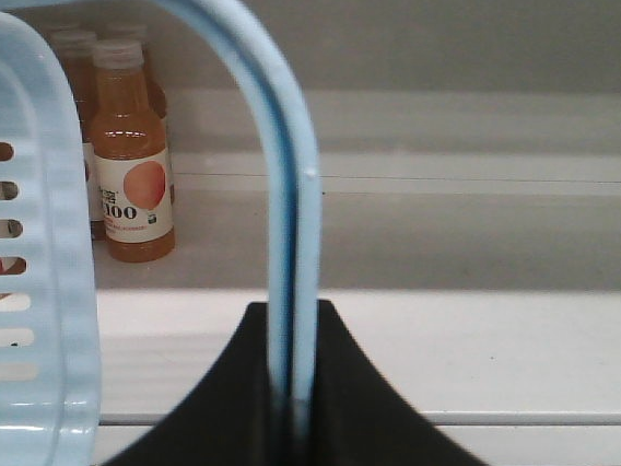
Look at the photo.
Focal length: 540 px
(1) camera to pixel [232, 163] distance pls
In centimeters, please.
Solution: 65.8 centimeters
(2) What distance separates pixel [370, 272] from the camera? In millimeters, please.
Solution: 520 millimeters
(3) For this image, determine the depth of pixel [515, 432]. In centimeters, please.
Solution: 37.2 centimeters
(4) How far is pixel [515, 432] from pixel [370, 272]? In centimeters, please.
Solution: 19.2 centimeters
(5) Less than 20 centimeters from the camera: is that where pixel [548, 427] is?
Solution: no
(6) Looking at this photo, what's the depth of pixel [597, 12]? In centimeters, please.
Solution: 56.1 centimeters
